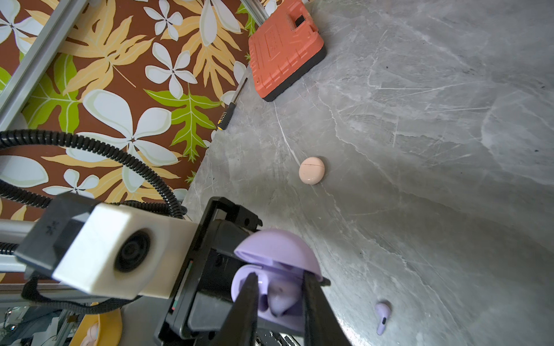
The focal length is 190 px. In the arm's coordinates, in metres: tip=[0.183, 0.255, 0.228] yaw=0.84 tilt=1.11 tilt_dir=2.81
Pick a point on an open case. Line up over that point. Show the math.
Open case: pixel (279, 245)
Going straight down, the gripper lands at: (279, 283)
Gap right in the image ~ 0.004 m
Gap up in the image ~ 0.016 m
Image right, in the arm's axes = (cos(yaw), sin(yaw)) = (cos(0.84), sin(0.84)) = (0.667, 0.745)
Image up, in the arm's axes = (-sin(yaw), cos(yaw)) = (-0.745, 0.667)
Move = gap right * image right + gap up * image up = 0.004 * (0.667, 0.745) + 0.016 * (-0.745, 0.667) = (-0.009, 0.014) m
New position = tip + move = (0.183, 0.255) + (-0.009, 0.014) = (0.174, 0.269) m
Length of the move = sqrt((-0.009)**2 + 0.014**2) = 0.017 m
Lined up before moving (within 0.02 m)? 0.017 < 0.02, so yes
